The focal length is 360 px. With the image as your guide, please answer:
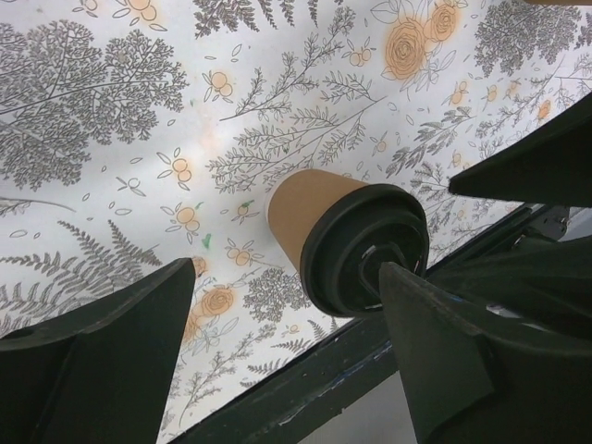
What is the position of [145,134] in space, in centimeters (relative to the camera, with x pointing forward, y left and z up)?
(22.6, 9.0, 5.7)

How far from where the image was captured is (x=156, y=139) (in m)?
0.23

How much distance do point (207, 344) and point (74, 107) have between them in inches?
8.23

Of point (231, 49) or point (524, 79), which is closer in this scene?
point (231, 49)

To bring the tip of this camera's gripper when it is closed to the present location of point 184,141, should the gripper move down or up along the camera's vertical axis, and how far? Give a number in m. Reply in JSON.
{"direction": "up", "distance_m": 0.073}

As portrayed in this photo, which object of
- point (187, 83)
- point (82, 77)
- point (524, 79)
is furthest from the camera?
point (524, 79)

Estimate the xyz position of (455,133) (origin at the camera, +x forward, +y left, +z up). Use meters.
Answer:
(0.345, -0.160, 0.088)

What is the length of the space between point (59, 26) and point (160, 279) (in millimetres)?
162

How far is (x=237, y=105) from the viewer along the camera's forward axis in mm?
244

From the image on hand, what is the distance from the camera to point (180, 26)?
212 mm

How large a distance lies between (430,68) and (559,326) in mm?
226

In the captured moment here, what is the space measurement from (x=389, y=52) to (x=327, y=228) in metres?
0.17

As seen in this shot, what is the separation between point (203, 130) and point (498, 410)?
0.727 feet

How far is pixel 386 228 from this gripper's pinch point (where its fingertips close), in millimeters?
77

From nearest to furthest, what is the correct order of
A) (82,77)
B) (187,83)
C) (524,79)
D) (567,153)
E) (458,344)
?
(458,344), (567,153), (82,77), (187,83), (524,79)

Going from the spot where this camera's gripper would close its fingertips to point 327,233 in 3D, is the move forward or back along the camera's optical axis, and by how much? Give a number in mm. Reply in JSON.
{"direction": "forward", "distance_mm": 49}

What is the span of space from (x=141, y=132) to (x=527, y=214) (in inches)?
18.24

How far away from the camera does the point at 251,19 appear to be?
227 mm

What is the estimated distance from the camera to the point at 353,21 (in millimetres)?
257

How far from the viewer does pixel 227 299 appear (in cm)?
30.4

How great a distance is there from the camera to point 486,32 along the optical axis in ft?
1.03

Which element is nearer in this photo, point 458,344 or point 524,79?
point 458,344

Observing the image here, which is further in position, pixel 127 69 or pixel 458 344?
pixel 127 69

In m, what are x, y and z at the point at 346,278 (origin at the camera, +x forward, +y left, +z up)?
(0.204, -0.032, -0.030)

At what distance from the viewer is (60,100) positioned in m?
0.20

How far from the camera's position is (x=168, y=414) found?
0.33 m

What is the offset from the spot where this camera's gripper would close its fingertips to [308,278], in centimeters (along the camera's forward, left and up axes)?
(5.9, -1.3, -1.3)
